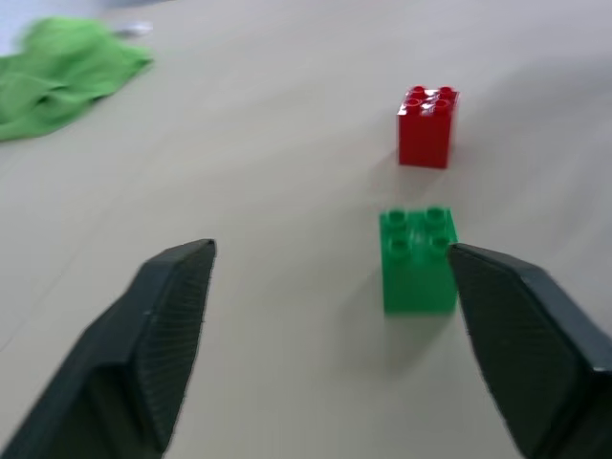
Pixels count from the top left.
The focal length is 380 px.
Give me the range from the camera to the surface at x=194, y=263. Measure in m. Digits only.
0.085
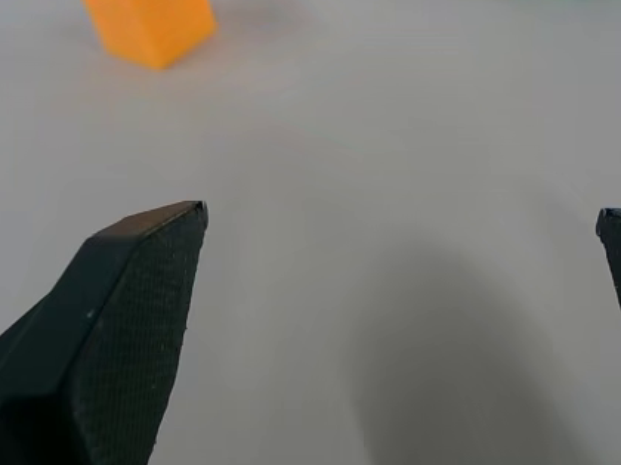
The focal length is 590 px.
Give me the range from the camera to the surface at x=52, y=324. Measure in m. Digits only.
0.065
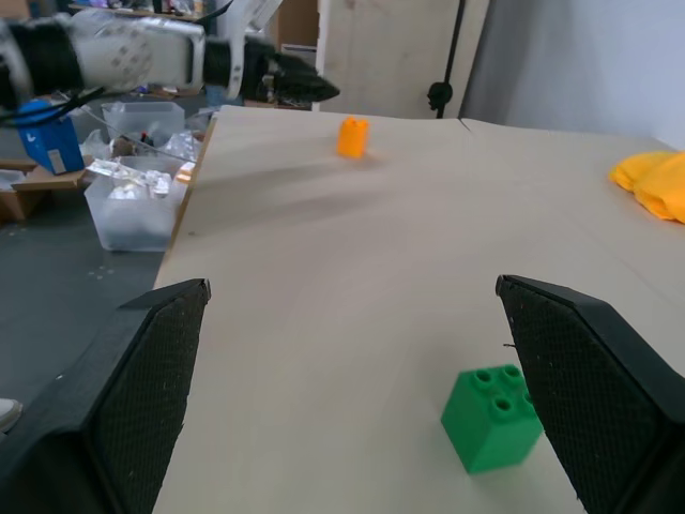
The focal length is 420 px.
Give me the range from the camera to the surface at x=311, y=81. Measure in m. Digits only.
0.433
